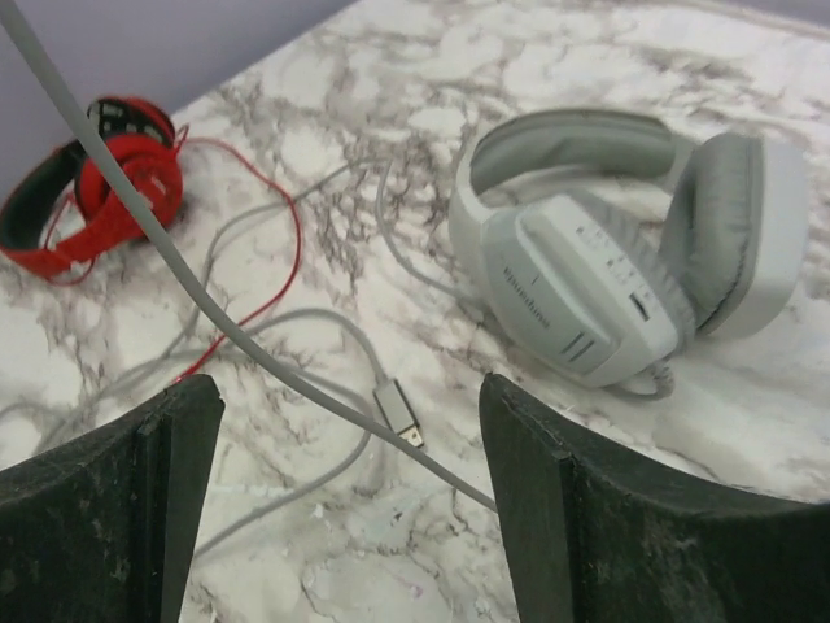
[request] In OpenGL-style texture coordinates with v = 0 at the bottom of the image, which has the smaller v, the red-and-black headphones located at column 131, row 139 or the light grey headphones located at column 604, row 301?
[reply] The light grey headphones.
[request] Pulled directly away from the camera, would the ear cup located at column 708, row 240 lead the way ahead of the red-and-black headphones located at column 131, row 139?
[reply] No.
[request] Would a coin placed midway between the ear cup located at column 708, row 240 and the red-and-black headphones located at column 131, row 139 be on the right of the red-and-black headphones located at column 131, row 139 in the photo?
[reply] Yes.
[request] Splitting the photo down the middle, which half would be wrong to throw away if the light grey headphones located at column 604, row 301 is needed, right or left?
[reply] Right.
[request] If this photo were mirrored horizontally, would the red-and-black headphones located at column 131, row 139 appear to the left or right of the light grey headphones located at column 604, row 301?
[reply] Right.
